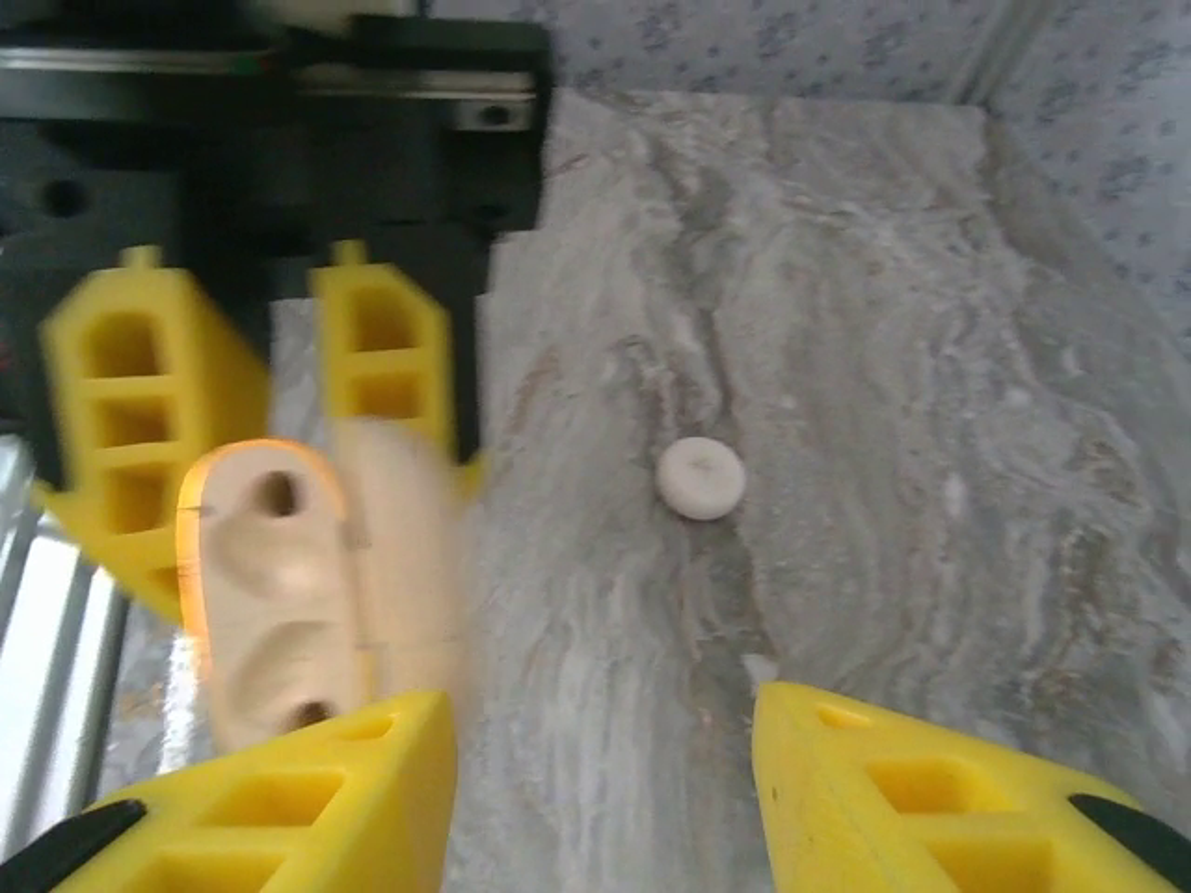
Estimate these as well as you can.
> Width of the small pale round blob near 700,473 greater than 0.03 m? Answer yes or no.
Yes.
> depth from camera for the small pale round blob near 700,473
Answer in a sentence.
Judging by eye, the small pale round blob near 700,473 is 0.397 m from the camera.
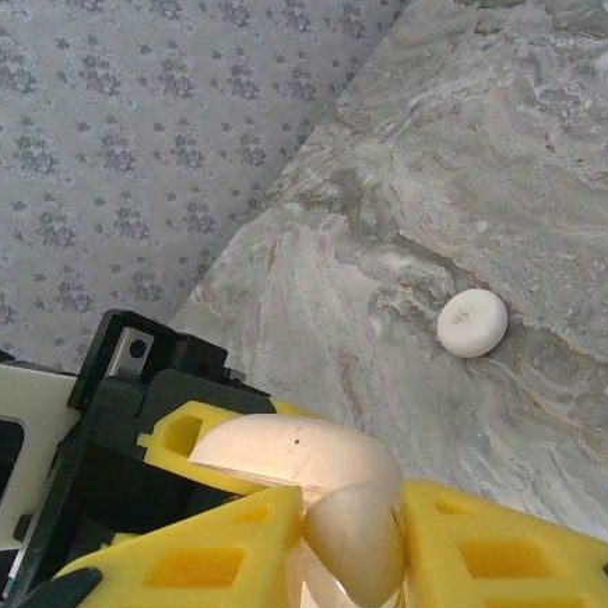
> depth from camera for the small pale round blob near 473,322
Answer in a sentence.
Judging by eye, the small pale round blob near 473,322 is 0.363 m from the camera.
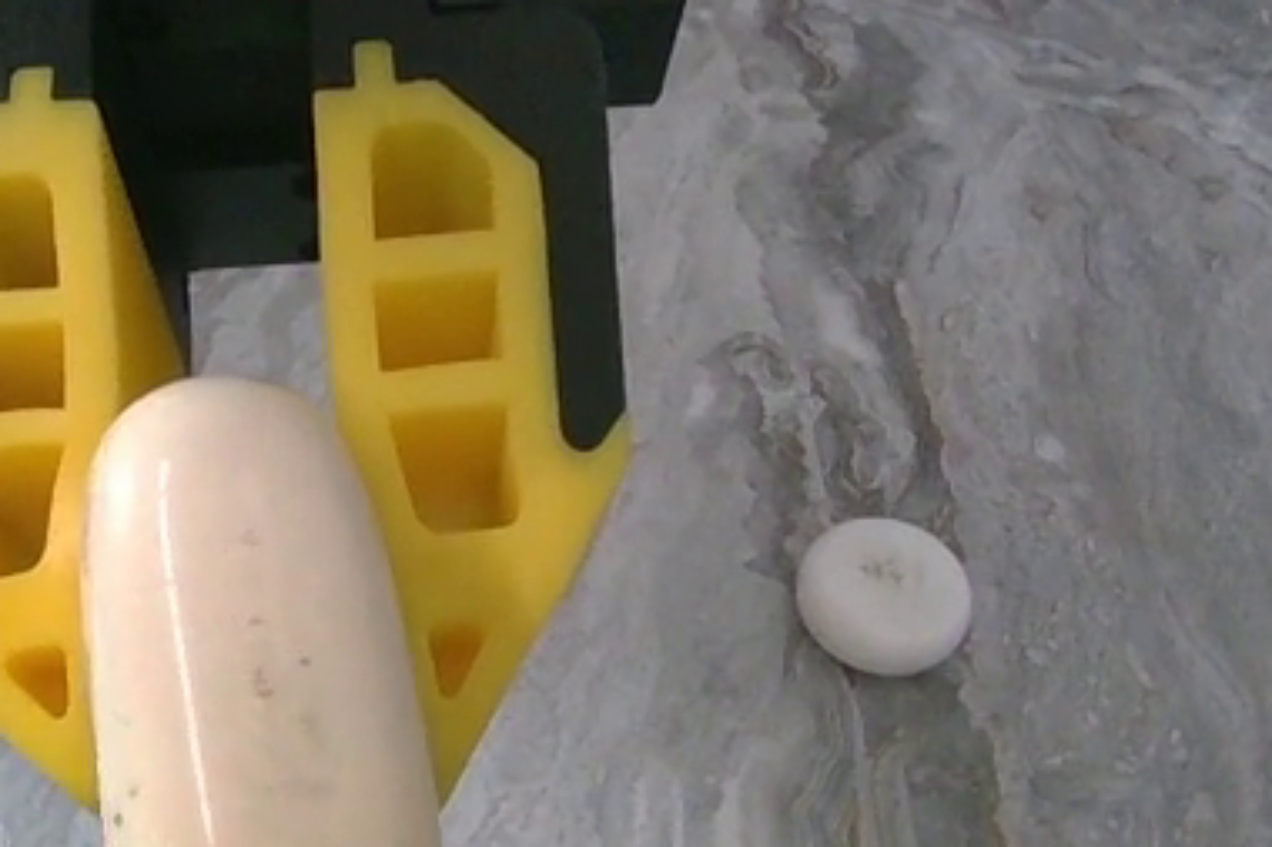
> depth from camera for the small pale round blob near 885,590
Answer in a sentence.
Judging by eye, the small pale round blob near 885,590 is 0.375 m from the camera.
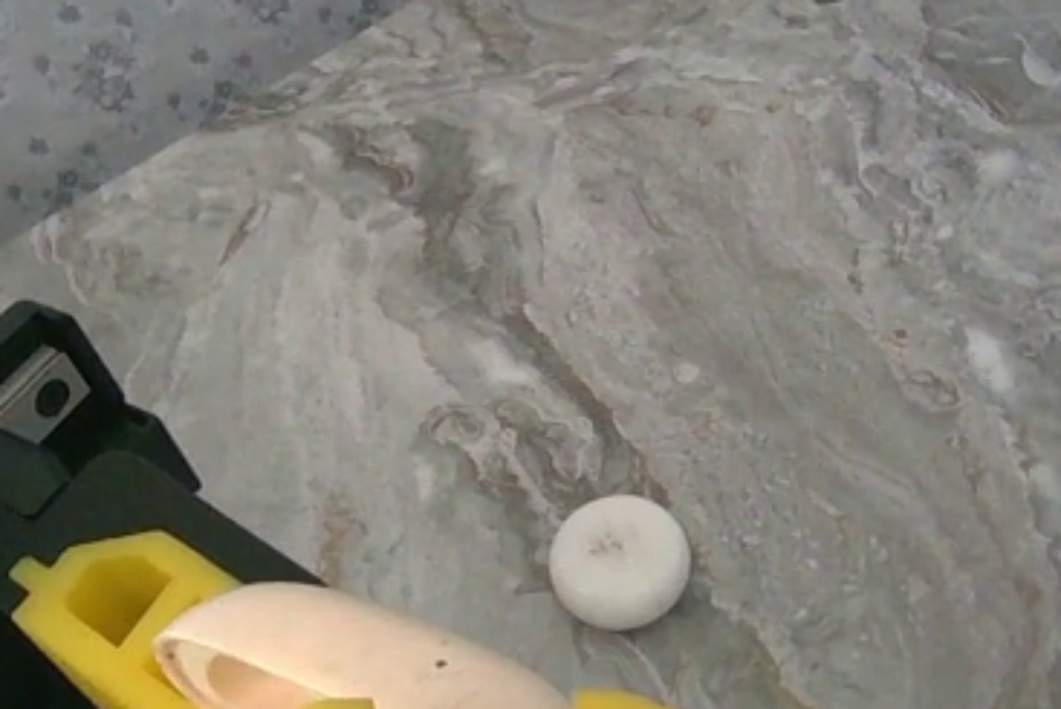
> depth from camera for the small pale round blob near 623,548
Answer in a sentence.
Judging by eye, the small pale round blob near 623,548 is 0.393 m from the camera.
